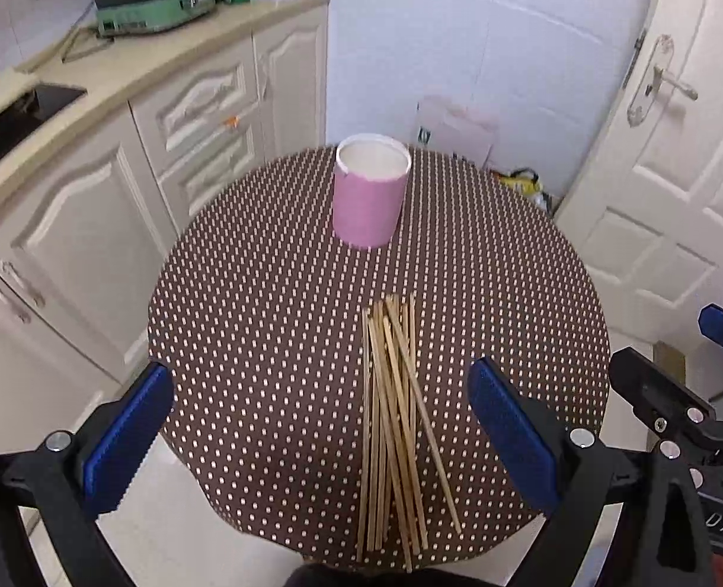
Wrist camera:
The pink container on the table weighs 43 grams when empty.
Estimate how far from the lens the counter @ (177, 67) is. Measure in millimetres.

566

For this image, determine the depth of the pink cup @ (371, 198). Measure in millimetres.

365

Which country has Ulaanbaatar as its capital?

Mongolia

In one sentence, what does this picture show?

A gripper's view of a kitchen with a round table covered in a dark brown spotted cloth, on which sit a pink container and a bunch of thin wooden sticks.

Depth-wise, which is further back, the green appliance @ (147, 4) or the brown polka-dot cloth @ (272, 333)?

green appliance

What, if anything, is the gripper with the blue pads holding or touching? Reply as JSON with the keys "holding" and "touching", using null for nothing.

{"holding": null, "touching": null}

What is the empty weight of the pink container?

43 grams

